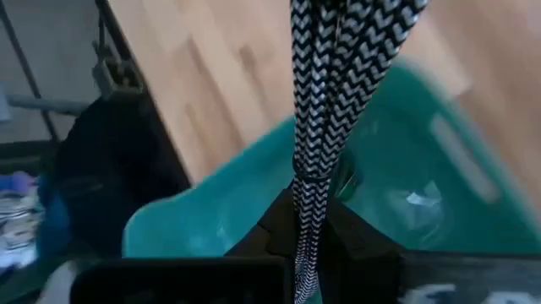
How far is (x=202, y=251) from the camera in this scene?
1.113 feet

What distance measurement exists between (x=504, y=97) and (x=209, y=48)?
0.304 meters

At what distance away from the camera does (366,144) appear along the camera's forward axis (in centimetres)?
26.9

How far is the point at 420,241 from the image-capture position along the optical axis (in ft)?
0.856

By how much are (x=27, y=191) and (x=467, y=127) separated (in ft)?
2.542

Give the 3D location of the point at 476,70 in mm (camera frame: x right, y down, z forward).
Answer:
(174, -71, 235)

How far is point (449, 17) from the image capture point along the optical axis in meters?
0.240

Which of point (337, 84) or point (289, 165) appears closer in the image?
point (337, 84)

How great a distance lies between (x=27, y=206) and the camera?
554mm

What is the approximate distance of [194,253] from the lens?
1.104 ft

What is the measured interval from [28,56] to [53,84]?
296 millimetres

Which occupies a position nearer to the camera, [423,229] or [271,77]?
[423,229]

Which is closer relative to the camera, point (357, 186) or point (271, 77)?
point (357, 186)

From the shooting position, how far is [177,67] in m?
0.354

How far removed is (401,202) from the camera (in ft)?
0.871

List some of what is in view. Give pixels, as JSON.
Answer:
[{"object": "silver-grey cable", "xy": [325, 101]}]

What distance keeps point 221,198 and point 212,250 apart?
0.231 feet

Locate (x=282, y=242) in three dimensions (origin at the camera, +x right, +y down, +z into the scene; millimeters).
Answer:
(2, 21, 63)
